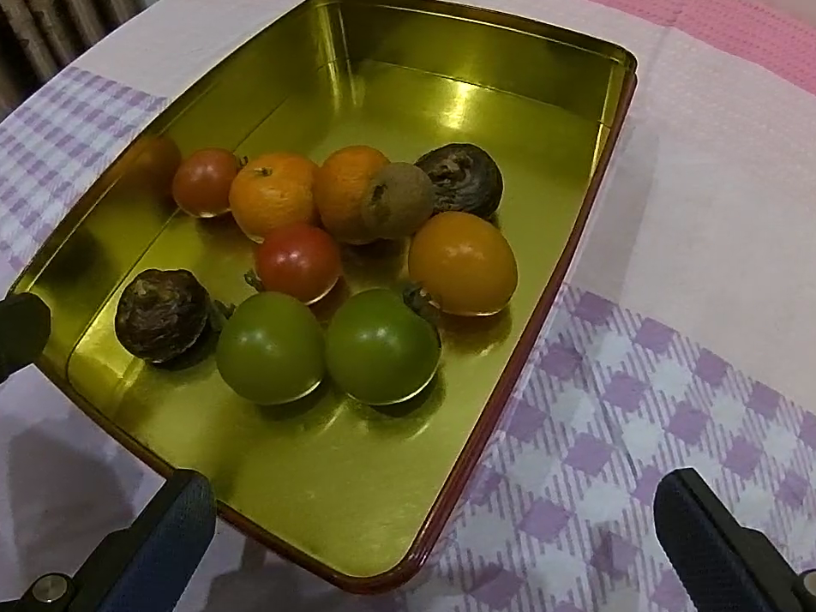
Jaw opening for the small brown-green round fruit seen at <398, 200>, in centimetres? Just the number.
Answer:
2.7
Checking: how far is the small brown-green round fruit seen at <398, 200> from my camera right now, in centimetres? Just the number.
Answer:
17.0
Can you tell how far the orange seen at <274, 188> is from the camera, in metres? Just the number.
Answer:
0.190
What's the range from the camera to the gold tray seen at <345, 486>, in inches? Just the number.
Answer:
6.4
